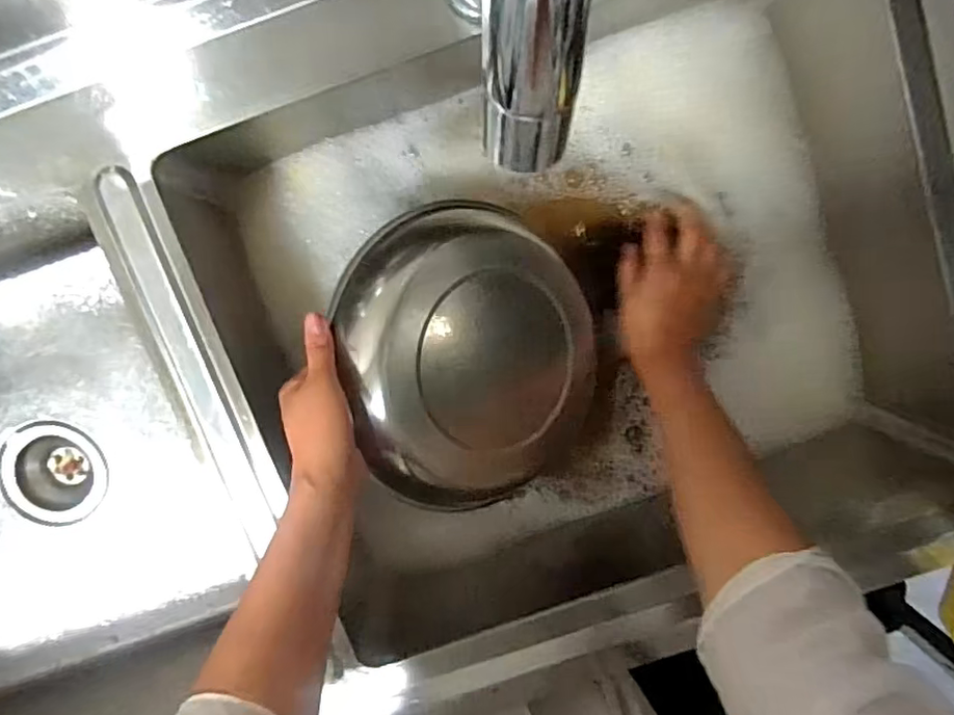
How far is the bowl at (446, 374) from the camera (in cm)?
51.5
